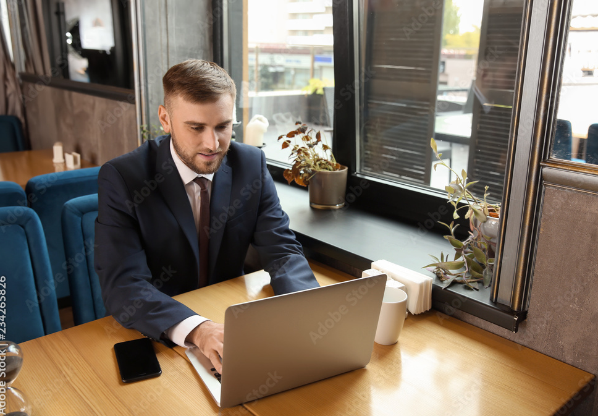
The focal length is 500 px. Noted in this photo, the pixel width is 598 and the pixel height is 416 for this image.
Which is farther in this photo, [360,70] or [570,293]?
[360,70]

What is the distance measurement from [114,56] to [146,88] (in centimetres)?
40

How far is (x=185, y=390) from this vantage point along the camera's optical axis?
101 centimetres

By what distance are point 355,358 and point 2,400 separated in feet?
2.26

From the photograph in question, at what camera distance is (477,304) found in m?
1.26

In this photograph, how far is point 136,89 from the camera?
252 cm

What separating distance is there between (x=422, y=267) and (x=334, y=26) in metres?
1.05

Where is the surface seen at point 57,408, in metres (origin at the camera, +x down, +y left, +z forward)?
(0.38, 0.46, 0.95)

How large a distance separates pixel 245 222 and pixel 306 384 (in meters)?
0.71

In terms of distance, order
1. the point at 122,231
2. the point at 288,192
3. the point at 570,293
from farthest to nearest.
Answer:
the point at 288,192 → the point at 122,231 → the point at 570,293

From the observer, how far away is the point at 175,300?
4.53ft

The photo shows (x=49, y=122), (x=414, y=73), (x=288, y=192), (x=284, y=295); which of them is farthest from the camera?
(x=49, y=122)

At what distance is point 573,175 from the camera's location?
1058 millimetres

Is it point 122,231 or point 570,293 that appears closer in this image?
point 570,293

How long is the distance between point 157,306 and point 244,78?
62.2 inches

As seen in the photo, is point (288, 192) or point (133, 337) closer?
point (133, 337)

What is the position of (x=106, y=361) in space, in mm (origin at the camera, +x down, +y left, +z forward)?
(342, 428, 1104)

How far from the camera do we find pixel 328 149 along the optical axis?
2169mm

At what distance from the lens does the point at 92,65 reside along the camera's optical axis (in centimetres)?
301

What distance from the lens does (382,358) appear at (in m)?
1.14

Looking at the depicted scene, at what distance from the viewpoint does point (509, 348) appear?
1.20 meters

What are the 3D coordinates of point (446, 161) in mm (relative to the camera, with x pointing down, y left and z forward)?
(-161, -515, 1737)

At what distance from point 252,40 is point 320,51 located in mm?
482
